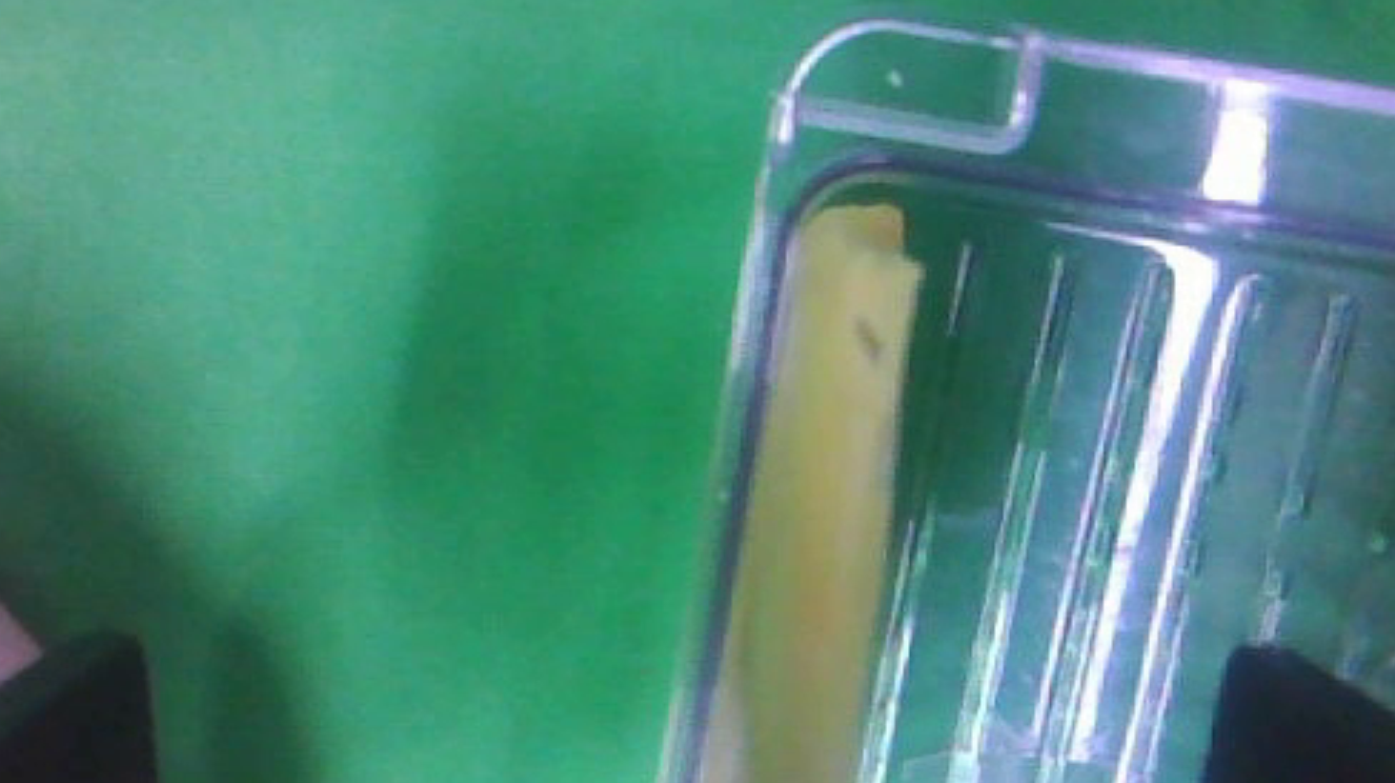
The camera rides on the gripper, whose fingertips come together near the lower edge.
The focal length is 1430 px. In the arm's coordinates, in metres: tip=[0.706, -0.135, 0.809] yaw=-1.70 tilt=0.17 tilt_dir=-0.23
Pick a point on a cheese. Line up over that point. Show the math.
Cheese: pixel (807, 658)
Spot straight below the gripper: (689, 748)
Gap right in the image ≈ 0.007 m
Gap up in the image ≈ 0.015 m
Image right, in the arm's axes = (cos(yaw), sin(yaw)) = (cos(-1.70), sin(-1.70)) = (-0.129, -0.992)
Image up, in the arm's axes = (-sin(yaw), cos(yaw)) = (0.992, -0.129)
Move = gap right × image right + gap up × image up = 0.007 × (-0.129, -0.992) + 0.015 × (0.992, -0.129) = (0.014, -0.009) m
Target = tip + move = (0.706, -0.135) + (0.014, -0.009) = (0.720, -0.144) m
Distance to move = √(0.014² + (-0.009)²) = 0.017 m
Lined up before the move (within 0.02 m)? 0.017 < 0.02, so yes
